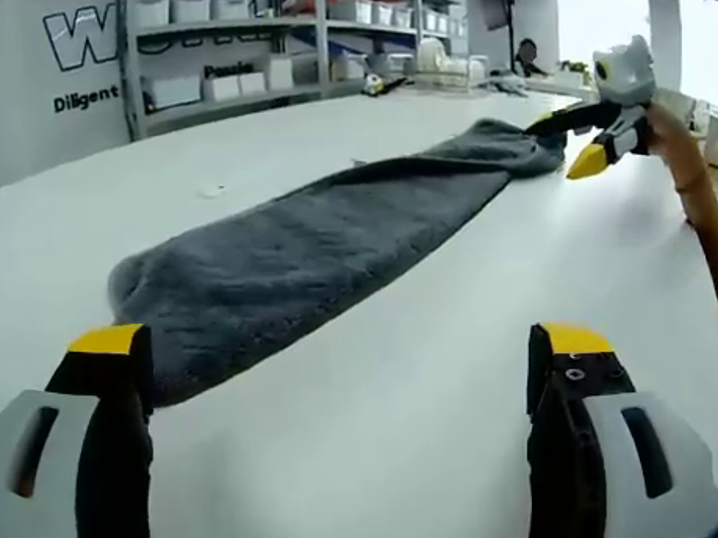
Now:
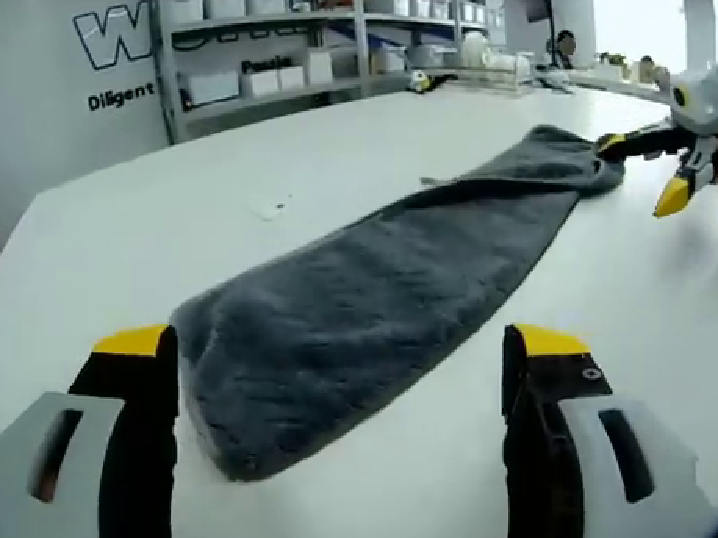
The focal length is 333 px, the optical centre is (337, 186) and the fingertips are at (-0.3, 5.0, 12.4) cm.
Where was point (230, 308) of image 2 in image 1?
[161, 260]
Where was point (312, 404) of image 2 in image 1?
[221, 334]
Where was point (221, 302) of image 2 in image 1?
[154, 256]
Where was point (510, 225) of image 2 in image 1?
[435, 198]
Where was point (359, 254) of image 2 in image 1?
[283, 219]
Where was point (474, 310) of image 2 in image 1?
[386, 264]
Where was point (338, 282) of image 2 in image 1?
[260, 240]
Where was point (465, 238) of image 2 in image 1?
[388, 207]
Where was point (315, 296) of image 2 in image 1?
[236, 251]
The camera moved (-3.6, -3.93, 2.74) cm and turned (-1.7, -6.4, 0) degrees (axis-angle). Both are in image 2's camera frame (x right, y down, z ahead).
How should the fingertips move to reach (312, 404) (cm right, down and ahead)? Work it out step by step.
Same point in image 1: (221, 334)
Lens distortion: too large to triangulate
Depth by eye: about 15.8 cm
Right of the camera: about -1.5 cm
Down from the camera: about 12.3 cm
Offset = (right, down, depth) - fingertips = (-1.5, 12.3, 15.8) - (-0.3, 5.0, 12.4) = (-1.2, 7.3, 3.4) cm
Between the fingers? no
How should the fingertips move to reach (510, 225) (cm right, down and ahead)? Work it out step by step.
Same point in image 1: (435, 198)
Lens distortion: too large to triangulate
Depth by eye: about 31.3 cm
Right of the camera: about 18.1 cm
Down from the camera: about 4.2 cm
Offset = (right, down, depth) - fingertips = (18.1, 4.2, 31.3) - (-0.3, 5.0, 12.4) = (18.4, -0.8, 18.9) cm
Between the fingers? no
